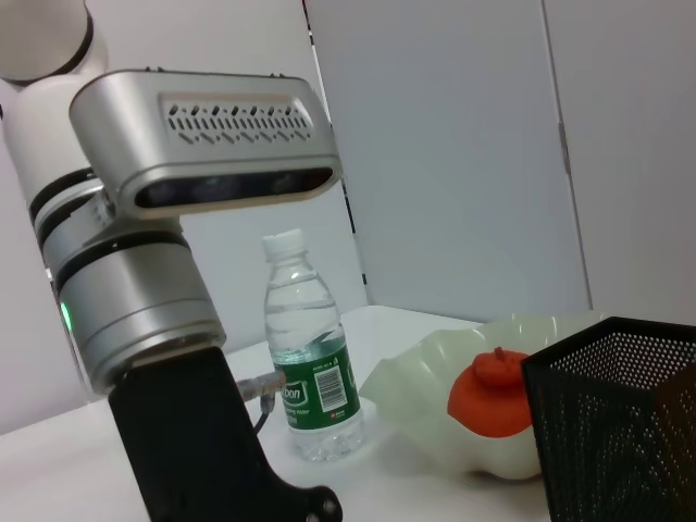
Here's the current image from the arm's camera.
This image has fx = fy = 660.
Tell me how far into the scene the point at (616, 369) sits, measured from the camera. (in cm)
Looks like 35.8 centimeters.

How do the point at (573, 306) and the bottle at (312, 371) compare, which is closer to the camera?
The bottle at (312, 371).

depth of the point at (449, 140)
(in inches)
29.2 inches from the camera.

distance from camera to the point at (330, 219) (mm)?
962 millimeters or so.

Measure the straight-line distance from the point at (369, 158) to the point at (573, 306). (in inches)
They're about 14.1 inches apart.

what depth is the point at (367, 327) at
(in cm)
Looks like 86.7 centimeters.

